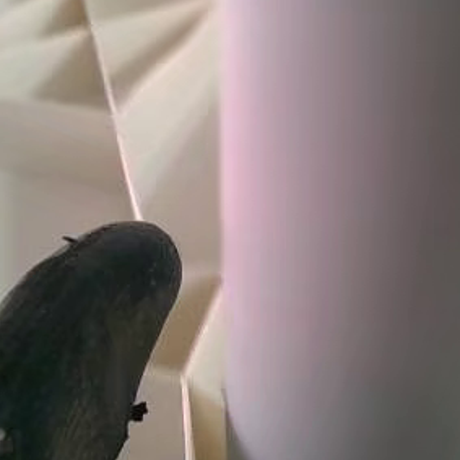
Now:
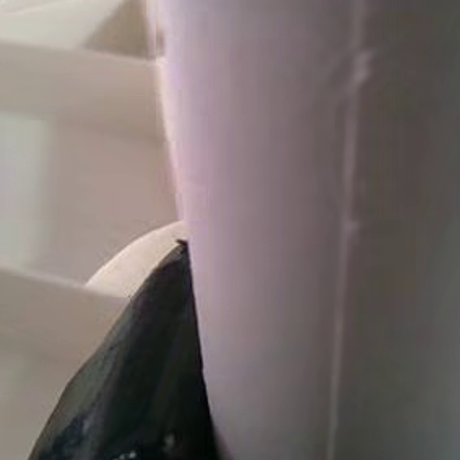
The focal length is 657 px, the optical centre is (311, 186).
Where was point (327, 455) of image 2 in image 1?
out of view
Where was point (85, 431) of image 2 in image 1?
on the gripper
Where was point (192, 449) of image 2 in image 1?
on the gripper
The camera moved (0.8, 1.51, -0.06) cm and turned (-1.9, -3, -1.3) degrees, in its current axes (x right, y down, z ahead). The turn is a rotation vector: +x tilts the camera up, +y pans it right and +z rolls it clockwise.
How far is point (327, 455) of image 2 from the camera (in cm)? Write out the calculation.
In image 1: out of view, so can't triangulate
Estimated depth ≈ 5.4 cm
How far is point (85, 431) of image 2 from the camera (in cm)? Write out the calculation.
In image 1: it moves with the camera, so can't triangulate
Estimated depth ≈ 5.8 cm
